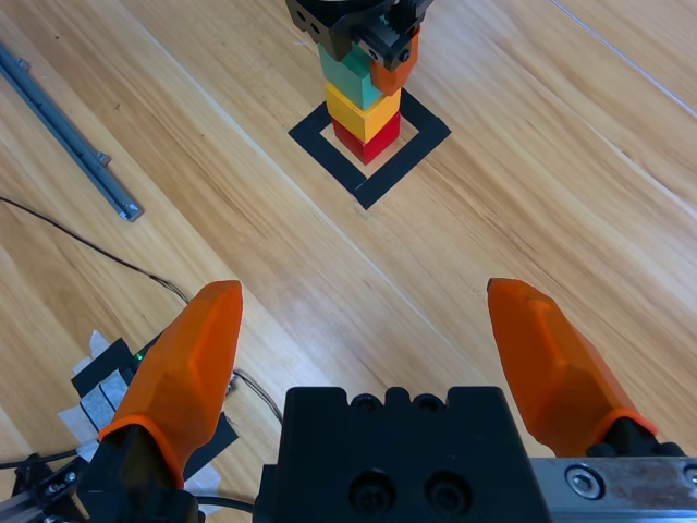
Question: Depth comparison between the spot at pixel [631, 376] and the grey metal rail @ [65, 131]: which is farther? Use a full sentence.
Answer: Checking the spot at pixel [631, 376] against the grey metal rail @ [65, 131], the farther from the camera turns out to be the grey metal rail @ [65, 131].

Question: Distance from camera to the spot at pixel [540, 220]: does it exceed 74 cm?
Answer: no

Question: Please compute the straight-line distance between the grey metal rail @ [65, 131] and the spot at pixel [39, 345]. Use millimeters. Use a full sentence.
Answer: A straight line from the grey metal rail @ [65, 131] to the spot at pixel [39, 345] would be 194 mm long.

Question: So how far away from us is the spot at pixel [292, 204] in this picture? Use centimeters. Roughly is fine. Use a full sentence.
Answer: The distance between the lens and the spot at pixel [292, 204] is 37 cm.

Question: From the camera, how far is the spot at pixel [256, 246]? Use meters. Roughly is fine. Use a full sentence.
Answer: Looking through the camera, the spot at pixel [256, 246] is about 0.37 m away.

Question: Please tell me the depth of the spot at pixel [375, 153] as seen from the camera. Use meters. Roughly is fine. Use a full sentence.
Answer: The distance between the lens and the spot at pixel [375, 153] is 0.36 m.

